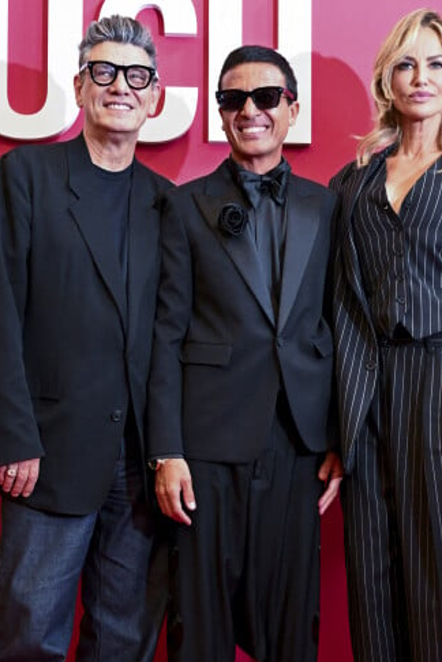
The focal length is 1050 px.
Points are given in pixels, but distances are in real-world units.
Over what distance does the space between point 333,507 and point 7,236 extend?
4.54 feet

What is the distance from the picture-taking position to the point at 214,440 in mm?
2600

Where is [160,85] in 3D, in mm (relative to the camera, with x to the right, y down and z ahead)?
(-185, -752, 3254)

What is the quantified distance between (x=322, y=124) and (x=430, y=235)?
0.80 meters

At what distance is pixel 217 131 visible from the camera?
10.8 ft

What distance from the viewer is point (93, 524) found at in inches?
105

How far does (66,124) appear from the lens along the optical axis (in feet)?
10.6

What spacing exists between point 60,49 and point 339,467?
153cm

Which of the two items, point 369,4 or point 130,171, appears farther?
point 369,4

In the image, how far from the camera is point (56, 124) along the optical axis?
3235mm

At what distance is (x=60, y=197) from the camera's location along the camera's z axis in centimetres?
267

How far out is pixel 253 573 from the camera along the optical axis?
262cm

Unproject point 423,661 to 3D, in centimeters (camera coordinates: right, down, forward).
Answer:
(52, 85, 263)

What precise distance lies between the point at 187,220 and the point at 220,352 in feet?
1.18

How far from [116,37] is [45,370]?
2.83 feet

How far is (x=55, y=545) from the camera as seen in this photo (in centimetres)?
261

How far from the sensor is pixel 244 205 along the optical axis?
2.71 meters

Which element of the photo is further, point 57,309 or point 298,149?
point 298,149

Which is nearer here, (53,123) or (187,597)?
(187,597)

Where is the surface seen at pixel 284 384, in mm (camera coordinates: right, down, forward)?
(158, 133, 2596)

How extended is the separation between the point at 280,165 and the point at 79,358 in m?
0.72
